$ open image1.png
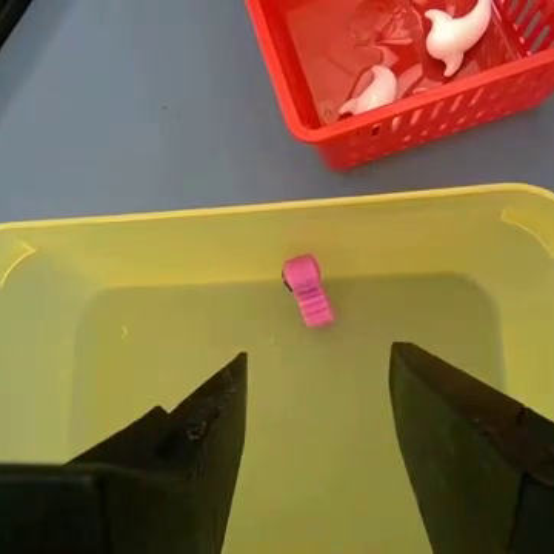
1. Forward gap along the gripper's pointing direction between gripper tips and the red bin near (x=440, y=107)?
7.4 cm
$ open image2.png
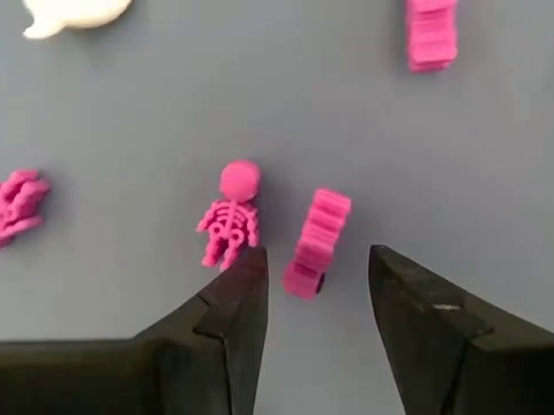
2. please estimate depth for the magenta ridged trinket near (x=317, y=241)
10.7 cm
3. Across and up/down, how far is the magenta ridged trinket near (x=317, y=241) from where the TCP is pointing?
0.1 cm left / 0.9 cm up
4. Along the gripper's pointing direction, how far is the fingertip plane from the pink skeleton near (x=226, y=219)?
1.1 cm
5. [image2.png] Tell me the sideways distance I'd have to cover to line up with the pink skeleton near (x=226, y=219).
2.7 cm left
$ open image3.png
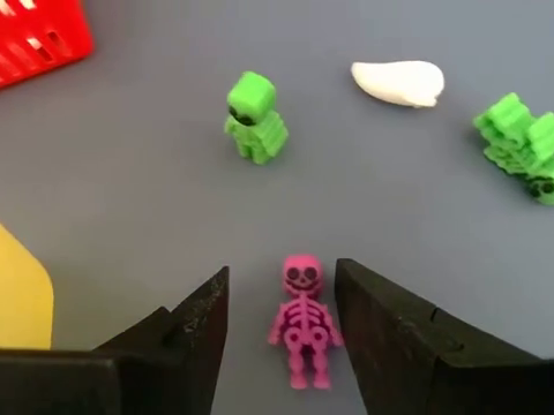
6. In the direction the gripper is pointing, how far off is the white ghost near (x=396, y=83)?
3.4 cm
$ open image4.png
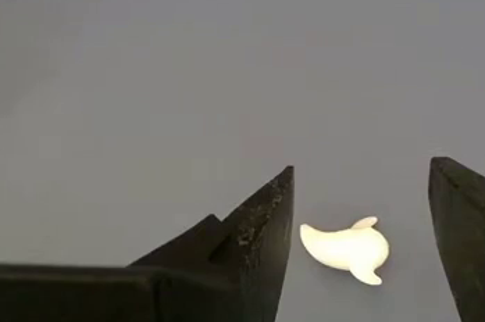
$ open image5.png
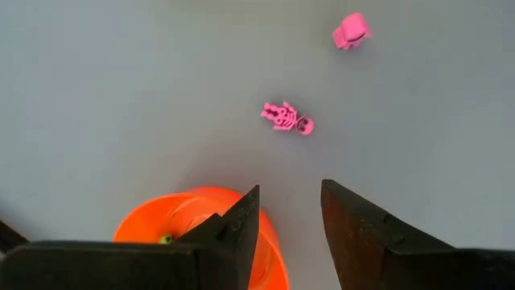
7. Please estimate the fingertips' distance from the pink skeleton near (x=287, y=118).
7.3 cm
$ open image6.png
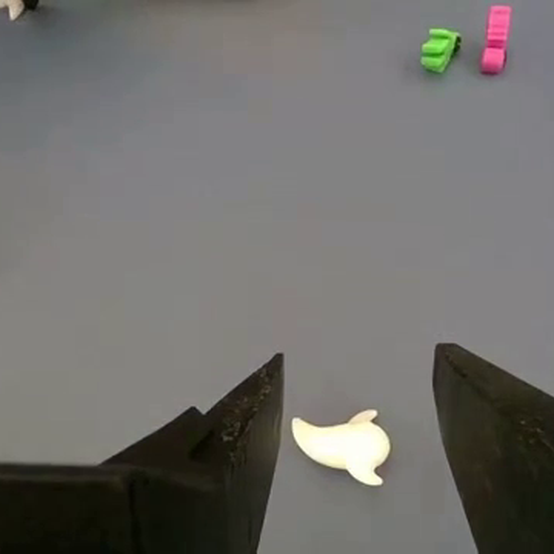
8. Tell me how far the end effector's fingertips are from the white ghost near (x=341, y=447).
4.9 cm
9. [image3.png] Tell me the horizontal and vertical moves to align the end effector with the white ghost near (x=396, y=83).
4.2 cm right / 5.3 cm up
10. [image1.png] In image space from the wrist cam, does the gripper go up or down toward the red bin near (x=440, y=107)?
Up
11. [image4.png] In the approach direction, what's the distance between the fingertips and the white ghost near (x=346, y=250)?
2.6 cm
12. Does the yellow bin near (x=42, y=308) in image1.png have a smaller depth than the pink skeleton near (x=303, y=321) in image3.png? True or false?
False
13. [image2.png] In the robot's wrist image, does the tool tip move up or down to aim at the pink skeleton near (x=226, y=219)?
Up
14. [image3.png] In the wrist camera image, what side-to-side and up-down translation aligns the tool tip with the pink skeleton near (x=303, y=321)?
0.7 cm right / 0.5 cm down
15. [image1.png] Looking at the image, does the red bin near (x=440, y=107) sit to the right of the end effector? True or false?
True
